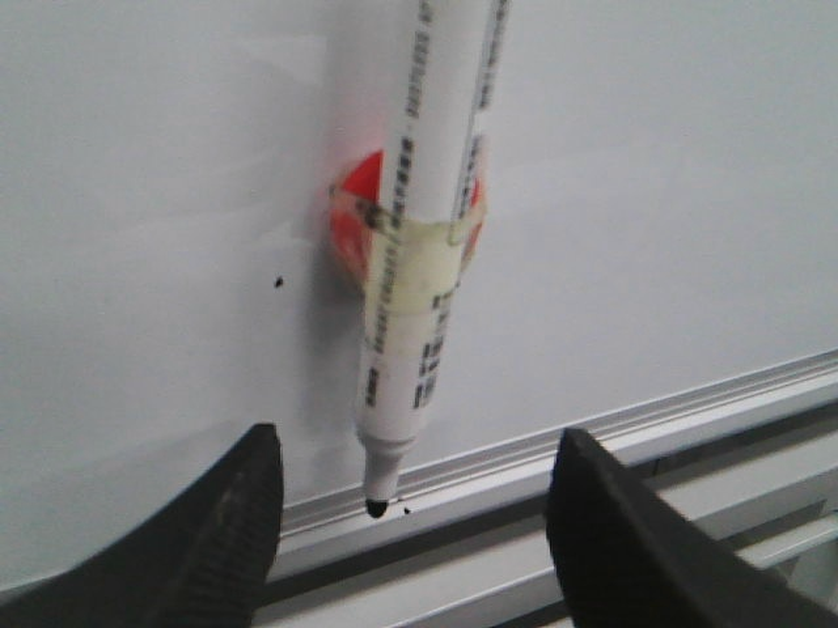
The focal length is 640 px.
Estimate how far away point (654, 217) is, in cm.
15.2
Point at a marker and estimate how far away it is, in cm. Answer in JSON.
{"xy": [447, 58], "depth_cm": 8.9}
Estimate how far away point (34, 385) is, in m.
0.117
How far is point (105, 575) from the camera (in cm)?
6.8
